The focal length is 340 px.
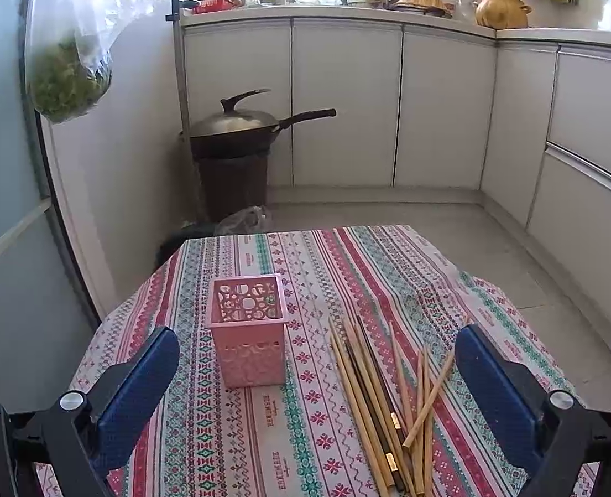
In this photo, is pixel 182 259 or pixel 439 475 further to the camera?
pixel 182 259

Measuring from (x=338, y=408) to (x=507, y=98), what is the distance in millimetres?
1243

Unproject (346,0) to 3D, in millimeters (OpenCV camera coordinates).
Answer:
(188, -1206, 1337)

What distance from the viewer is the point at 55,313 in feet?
1.227

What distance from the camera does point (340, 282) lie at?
50.8 cm

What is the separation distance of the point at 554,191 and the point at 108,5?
1148mm

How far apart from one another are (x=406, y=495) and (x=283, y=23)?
128.8 centimetres

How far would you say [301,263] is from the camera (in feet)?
1.828

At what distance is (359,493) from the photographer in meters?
0.245

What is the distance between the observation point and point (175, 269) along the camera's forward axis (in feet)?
1.821

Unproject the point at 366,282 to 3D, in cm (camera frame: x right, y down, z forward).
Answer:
(9.2, 5.1, 50.7)

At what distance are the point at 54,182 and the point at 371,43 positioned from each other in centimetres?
110.9

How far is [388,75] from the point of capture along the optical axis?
1.114m

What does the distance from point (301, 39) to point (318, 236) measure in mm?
828

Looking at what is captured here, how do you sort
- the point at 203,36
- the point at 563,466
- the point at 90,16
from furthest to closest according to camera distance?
the point at 203,36
the point at 90,16
the point at 563,466

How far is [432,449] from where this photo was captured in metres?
0.275

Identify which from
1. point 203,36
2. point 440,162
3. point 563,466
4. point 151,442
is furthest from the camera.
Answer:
point 440,162

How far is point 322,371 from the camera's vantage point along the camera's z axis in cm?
37.5

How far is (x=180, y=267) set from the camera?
1.852ft

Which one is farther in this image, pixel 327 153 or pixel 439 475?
pixel 327 153

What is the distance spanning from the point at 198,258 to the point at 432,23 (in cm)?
113.5

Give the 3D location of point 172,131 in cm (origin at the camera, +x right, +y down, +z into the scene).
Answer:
(-45.7, -39.3, 105.8)

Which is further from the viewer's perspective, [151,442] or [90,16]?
[151,442]
